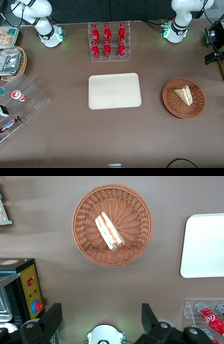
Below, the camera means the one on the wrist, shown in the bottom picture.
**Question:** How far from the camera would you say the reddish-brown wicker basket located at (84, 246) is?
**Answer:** Its depth is about 21.0 inches.

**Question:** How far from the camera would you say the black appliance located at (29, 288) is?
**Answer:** Its depth is about 21.8 inches.

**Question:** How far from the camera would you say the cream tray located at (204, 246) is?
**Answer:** Its depth is about 21.9 inches.

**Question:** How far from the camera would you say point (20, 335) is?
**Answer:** Its depth is about 3.8 inches.

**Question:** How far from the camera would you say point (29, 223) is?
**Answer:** Its depth is about 21.5 inches.

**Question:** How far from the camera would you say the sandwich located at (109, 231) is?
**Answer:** Its depth is about 18.0 inches.

